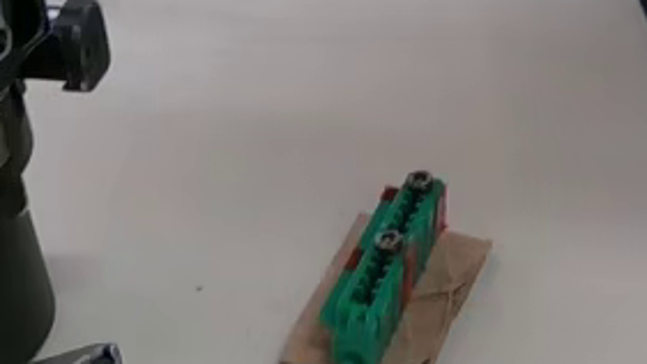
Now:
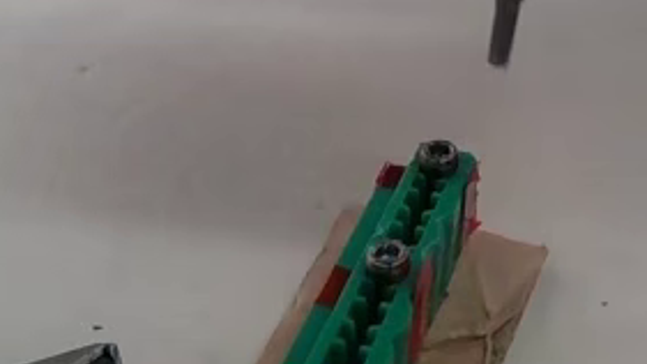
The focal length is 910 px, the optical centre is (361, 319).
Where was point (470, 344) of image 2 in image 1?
[439, 297]
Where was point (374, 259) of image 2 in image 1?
[380, 241]
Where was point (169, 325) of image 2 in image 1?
[247, 286]
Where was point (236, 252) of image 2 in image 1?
[288, 242]
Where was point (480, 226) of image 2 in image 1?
[447, 228]
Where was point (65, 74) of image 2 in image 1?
[160, 123]
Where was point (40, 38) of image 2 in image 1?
[138, 96]
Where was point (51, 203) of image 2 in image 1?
[162, 210]
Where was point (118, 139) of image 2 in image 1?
[203, 168]
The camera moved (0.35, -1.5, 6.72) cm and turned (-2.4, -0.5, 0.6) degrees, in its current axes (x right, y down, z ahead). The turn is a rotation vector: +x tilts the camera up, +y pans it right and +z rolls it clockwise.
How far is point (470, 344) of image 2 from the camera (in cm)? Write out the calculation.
In image 1: (439, 297)
Lens distortion: small
Corrected for the turn = (439, 297) rotated by (2.4, 0.5, -0.6) degrees = (447, 258)
Parallax in y = 258 - 344 = -86 px
Pixels from centre = 258 - 319 = -61 px
Depth = (focal length * move down - pixels from centre * move ahead) / parallax = (910 * (-1.5) - (-61) * 6.72) / (-86) = (-1365 - (-409.92)) / (-86) = -955.08 / (-86) = 11.1 cm
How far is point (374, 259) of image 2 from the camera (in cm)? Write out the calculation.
In image 1: (380, 241)
Lens distortion: small
Corrected for the turn = (380, 241) rotated by (2.4, 0.5, -0.6) degrees = (387, 202)
Parallax in y = 202 - 259 = -57 px
Pixels from centre = 202 - 319 = -117 px
Depth = (focal length * move down - pixels from centre * move ahead) / parallax = (910 * (-1.5) - (-117) * 6.72) / (-57) = (-1365 - (-786.24)) / (-57) = -578.76 / (-57) = 10.2 cm
